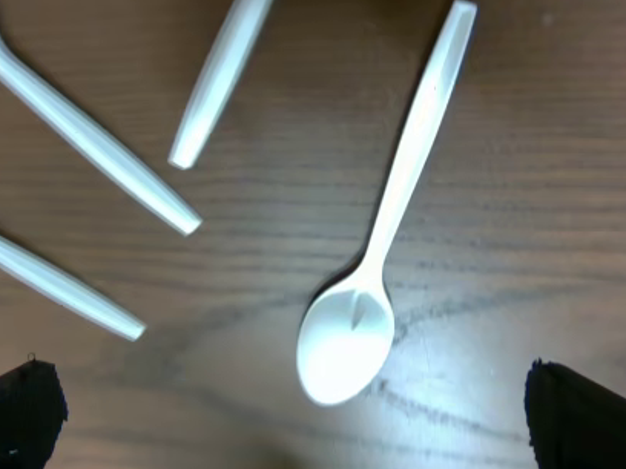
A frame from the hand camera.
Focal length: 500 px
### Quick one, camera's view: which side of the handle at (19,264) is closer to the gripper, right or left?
right

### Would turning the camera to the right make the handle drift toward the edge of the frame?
yes

